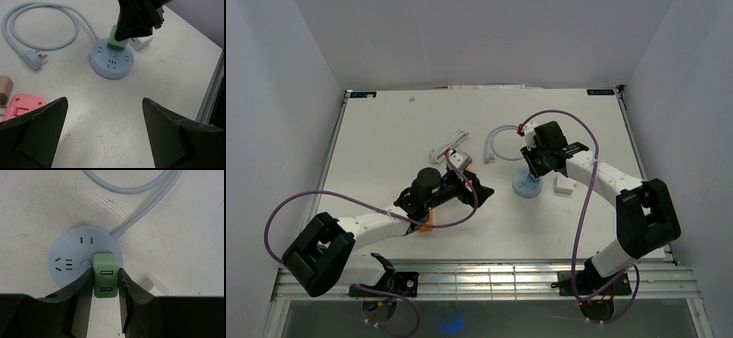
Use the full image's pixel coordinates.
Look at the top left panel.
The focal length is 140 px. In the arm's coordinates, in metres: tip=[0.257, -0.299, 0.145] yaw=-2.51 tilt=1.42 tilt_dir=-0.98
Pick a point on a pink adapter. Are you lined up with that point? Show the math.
Pink adapter: pixel (22, 105)
Where the gripper would land if lowered vertically: (86, 127)
Offset right in the picture ≈ -0.112 m
Offset up in the picture ≈ 0.024 m
Picture right, in the arm's axes = (cos(yaw), sin(yaw)) = (cos(-2.51), sin(-2.51)) = (-0.807, -0.590)
Picture up, in the arm's axes = (-sin(yaw), cos(yaw)) = (0.590, -0.807)
Move = offset right × picture right + offset up × picture up = -0.112 × (-0.807, -0.590) + 0.024 × (0.590, -0.807) = (0.105, 0.047) m
Target = tip + move = (0.257, -0.299) + (0.105, 0.047) = (0.362, -0.252) m
Length of the move = √(0.105² + 0.047²) = 0.115 m
Lined up (within 0.02 m)? 0.115 ≥ 0.02, so no
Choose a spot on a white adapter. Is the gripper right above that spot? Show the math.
White adapter: pixel (141, 42)
Where the gripper would land if lowered vertically: (86, 127)
Offset right in the picture ≈ 0.119 m
Offset up in the picture ≈ 0.218 m
Picture right, in the arm's axes = (cos(yaw), sin(yaw)) = (cos(-2.51), sin(-2.51)) = (-0.807, -0.590)
Picture up, in the arm's axes = (-sin(yaw), cos(yaw)) = (0.590, -0.807)
Move = offset right × picture right + offset up × picture up = 0.119 × (-0.807, -0.590) + 0.218 × (0.590, -0.807) = (0.033, -0.246) m
Target = tip + move = (0.257, -0.299) + (0.033, -0.246) = (0.290, -0.545) m
Length of the move = √(0.033² + (-0.246)²) = 0.248 m
Lined up (within 0.02 m)? 0.248 ≥ 0.02, so no
